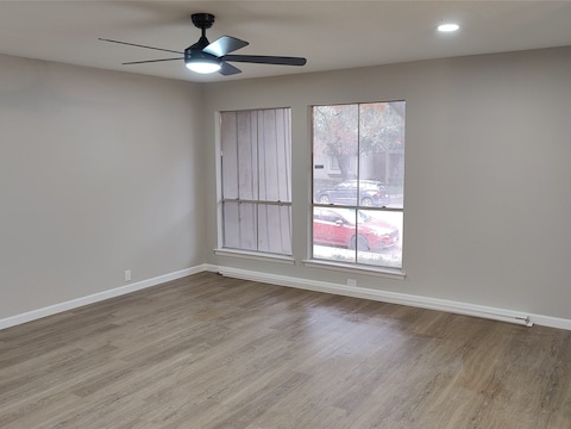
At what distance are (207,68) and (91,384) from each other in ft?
7.99

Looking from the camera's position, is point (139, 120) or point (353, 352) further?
point (139, 120)

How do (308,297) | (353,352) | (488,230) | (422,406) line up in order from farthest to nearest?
(308,297) → (488,230) → (353,352) → (422,406)

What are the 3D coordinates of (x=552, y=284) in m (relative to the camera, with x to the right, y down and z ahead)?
(2.51, 0.65, 4.50)

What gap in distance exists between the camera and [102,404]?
128 inches

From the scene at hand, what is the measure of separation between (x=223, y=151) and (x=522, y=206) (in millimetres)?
3872

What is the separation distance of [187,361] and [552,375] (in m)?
2.80

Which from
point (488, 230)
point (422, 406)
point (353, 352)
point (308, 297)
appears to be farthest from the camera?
point (308, 297)

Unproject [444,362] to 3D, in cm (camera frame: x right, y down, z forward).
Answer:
(126, 117, 380)

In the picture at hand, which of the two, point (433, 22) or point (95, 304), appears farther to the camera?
point (95, 304)

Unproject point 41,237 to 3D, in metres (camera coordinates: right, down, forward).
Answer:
(-2.48, 0.23, 4.93)

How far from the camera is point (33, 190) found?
191 inches

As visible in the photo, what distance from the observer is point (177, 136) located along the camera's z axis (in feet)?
20.7

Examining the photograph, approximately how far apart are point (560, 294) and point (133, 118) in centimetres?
492

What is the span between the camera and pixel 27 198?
4.80 meters

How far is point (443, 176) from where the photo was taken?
495 centimetres

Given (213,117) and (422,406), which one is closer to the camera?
(422,406)

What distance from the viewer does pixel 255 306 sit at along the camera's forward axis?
527 cm

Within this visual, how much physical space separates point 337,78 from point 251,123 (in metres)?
1.41

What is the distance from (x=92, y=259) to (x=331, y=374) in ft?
10.3

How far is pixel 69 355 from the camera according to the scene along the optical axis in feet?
13.3

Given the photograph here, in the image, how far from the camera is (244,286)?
20.0ft

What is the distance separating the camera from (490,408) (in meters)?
3.12
